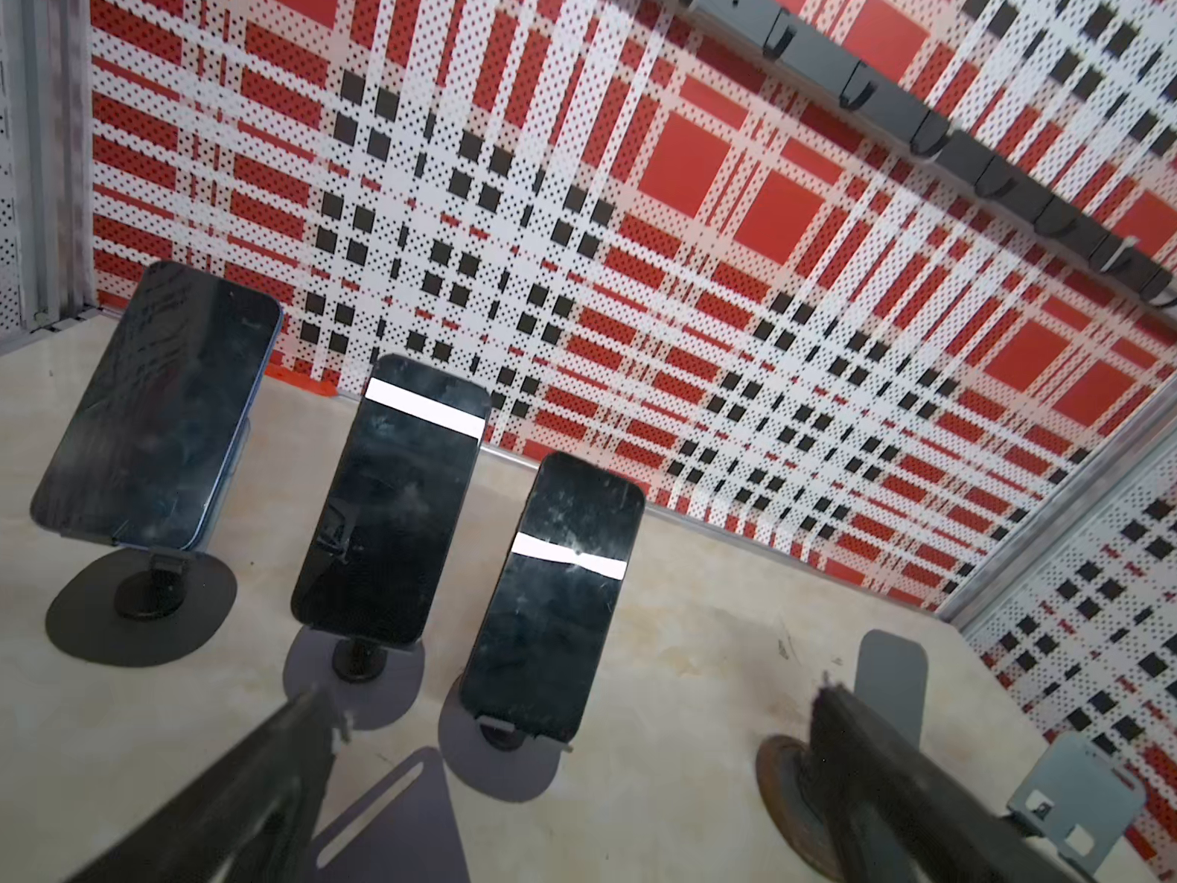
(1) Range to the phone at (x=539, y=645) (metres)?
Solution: 0.287 metres
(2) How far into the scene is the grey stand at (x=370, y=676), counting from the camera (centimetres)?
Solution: 31.8 centimetres
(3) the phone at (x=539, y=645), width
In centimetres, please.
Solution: 7.1 centimetres
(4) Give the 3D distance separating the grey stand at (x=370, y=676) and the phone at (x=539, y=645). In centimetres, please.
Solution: 11.8 centimetres
